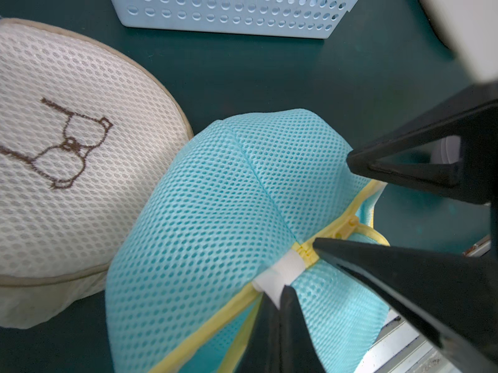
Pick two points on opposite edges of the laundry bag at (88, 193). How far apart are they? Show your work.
True size ≈ 17.9 cm
Opposite edges: (88, 38), (88, 295)
Apparent size = 295 − 38 = 257 px
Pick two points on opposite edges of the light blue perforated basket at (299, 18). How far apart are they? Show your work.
True size ≈ 25.3 cm
Opposite edges: (119, 19), (340, 19)
Apparent size = 340 − 119 = 221 px
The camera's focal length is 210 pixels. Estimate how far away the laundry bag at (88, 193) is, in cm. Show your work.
Depth = focal length × true size / apparent size = 210 × 17.9 / 257 = 14.6 cm
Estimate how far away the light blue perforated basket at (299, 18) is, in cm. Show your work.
Depth = focal length × true size / apparent size = 210 × 25.3 / 221 = 24.0 cm
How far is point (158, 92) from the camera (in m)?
0.185
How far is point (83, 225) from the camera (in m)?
0.124
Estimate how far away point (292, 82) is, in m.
0.278
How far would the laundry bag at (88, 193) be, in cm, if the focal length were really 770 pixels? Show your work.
Depth = focal length × true size / apparent size = 770 × 17.9 / 257 = 53.6 cm
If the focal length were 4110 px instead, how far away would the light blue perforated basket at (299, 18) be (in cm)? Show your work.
Depth = focal length × true size / apparent size = 4110 × 25.3 / 221 = 470.5 cm
